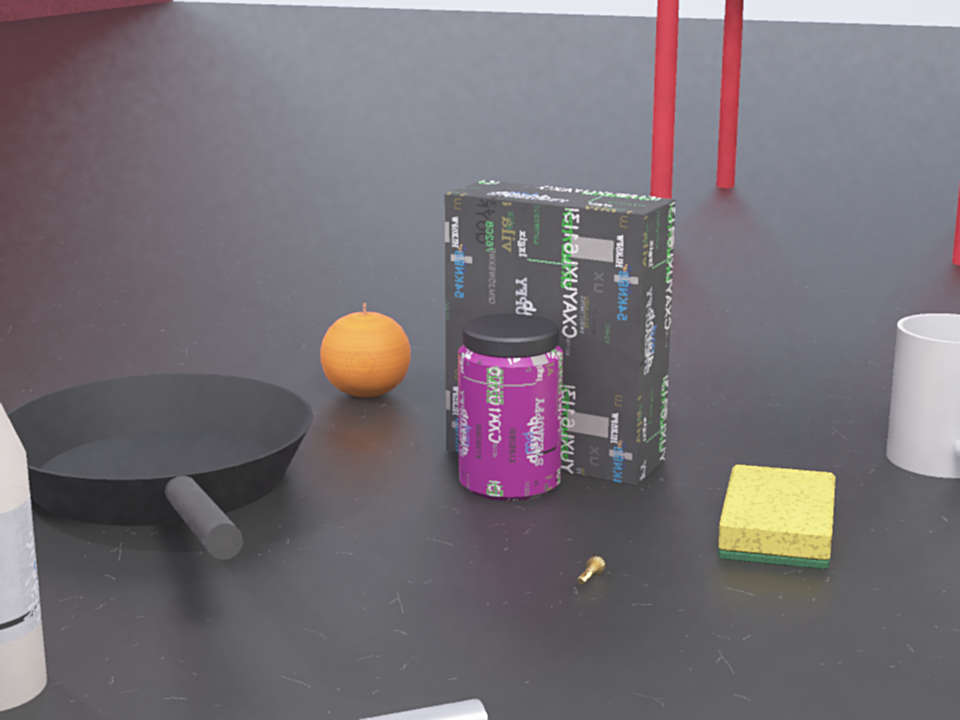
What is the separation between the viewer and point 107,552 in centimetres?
104.1

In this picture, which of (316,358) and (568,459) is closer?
(568,459)

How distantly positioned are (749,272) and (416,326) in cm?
44.9

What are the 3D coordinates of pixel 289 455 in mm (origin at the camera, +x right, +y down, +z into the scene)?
(-141, 71, 1131)

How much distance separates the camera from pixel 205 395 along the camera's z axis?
126.9cm

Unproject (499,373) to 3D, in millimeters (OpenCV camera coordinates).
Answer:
(14, 10, 1094)

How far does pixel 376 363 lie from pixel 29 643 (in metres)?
0.523

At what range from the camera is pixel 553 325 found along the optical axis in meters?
1.123

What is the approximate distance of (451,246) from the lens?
1178mm

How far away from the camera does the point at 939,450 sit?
1171 mm

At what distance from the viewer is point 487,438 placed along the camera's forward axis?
1.112m

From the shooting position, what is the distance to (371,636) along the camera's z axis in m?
0.925

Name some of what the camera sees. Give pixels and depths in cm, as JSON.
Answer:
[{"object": "box", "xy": [592, 303], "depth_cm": 113.4}, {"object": "pan", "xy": [161, 444], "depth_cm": 123.1}]

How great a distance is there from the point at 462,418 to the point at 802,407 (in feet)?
1.178

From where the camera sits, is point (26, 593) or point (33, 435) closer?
point (26, 593)

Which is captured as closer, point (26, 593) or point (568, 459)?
point (26, 593)

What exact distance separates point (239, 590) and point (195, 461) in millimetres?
231

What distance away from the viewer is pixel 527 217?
1.141 m
